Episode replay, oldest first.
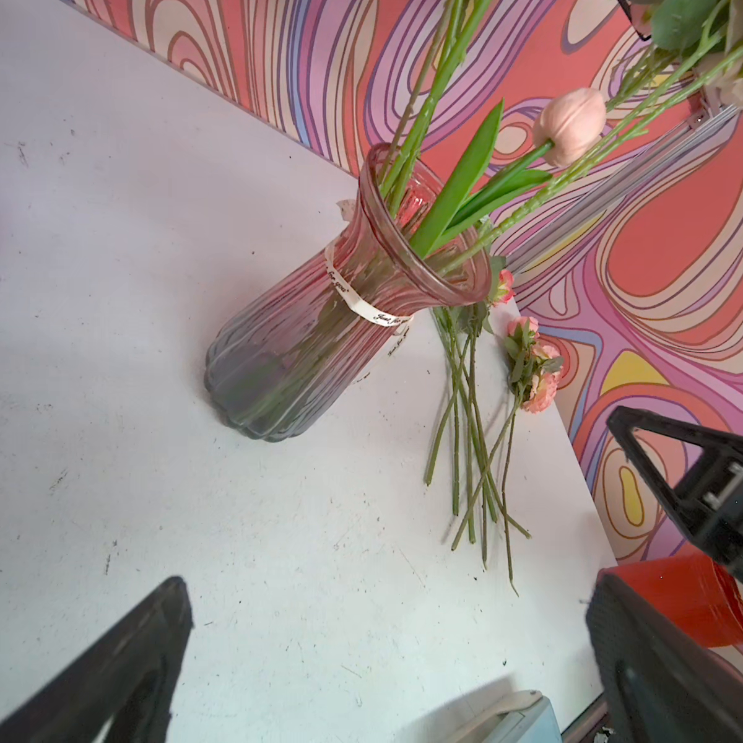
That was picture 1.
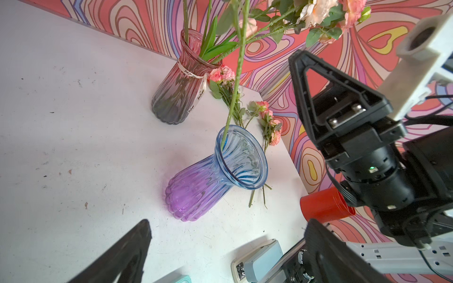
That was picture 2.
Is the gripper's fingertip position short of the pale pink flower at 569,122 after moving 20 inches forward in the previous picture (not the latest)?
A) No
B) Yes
A
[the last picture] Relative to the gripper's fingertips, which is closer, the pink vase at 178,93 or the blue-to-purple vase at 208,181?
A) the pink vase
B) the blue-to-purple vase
B
